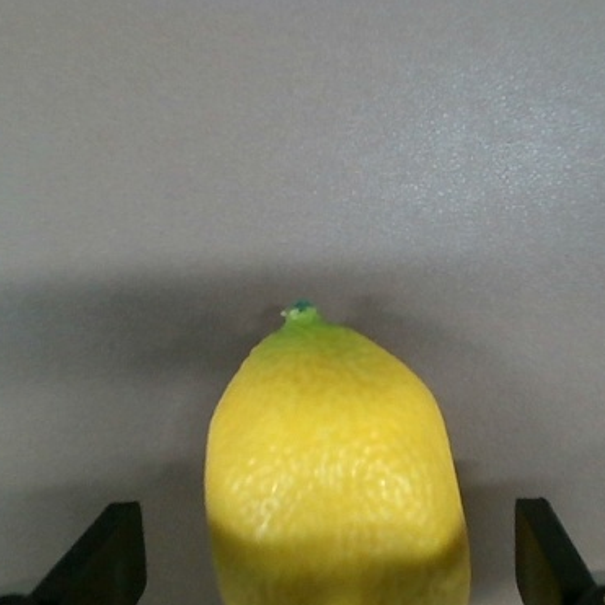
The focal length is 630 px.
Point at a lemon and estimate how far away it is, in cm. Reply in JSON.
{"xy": [333, 506], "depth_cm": 12.7}
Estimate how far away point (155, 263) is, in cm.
17.7
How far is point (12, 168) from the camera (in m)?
0.17
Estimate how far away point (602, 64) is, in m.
0.17
